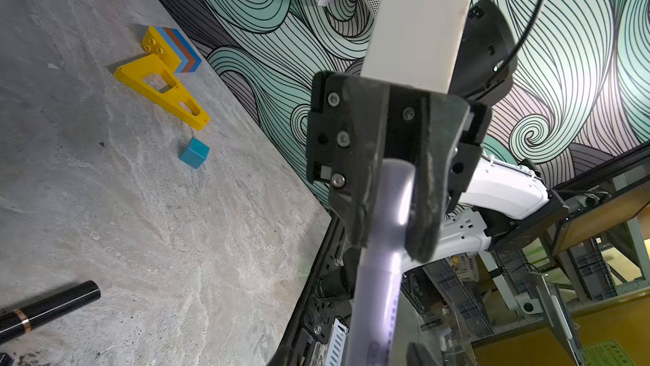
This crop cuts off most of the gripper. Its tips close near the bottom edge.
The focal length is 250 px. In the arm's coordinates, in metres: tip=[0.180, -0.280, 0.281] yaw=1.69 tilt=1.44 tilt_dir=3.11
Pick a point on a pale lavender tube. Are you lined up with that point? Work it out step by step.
Pale lavender tube: at (372, 324)
Spot straight below the gripper: (352, 356)
Gap right in the picture ≈ -0.001 m
Gap up in the picture ≈ 0.007 m
Picture right, in the arm's axes = (cos(yaw), sin(yaw)) = (cos(1.69), sin(1.69)) = (-0.119, 0.993)
Picture up, in the arm's axes = (-sin(yaw), cos(yaw)) = (-0.993, -0.119)
Move = gap right · picture right + gap up · picture up = -0.001 · (-0.119, 0.993) + 0.007 · (-0.993, -0.119) = (-0.007, -0.002) m
Goal = tip + move = (0.180, -0.280) + (-0.007, -0.002) = (0.173, -0.282) m
Length of the move = √((-0.007)² + (-0.002)²) = 0.007 m
Lined up (within 0.02 m)? 0.007 < 0.02, so yes
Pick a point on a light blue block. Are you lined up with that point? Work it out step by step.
Light blue block: at (194, 156)
Spot straight below the gripper: (352, 356)
Gap right in the picture ≈ -0.105 m
Gap up in the picture ≈ 0.329 m
Picture right, in the arm's axes = (cos(yaw), sin(yaw)) = (cos(1.69), sin(1.69)) = (-0.119, 0.993)
Picture up, in the arm's axes = (-sin(yaw), cos(yaw)) = (-0.993, -0.119)
Move = gap right · picture right + gap up · picture up = -0.105 · (-0.119, 0.993) + 0.329 · (-0.993, -0.119) = (-0.314, -0.143) m
Goal = tip + move = (0.180, -0.280) + (-0.314, -0.143) = (-0.134, -0.423) m
Length of the move = √((-0.314)² + (-0.143)²) = 0.345 m
Lined up (within 0.02 m)? 0.345 ≥ 0.02, so no
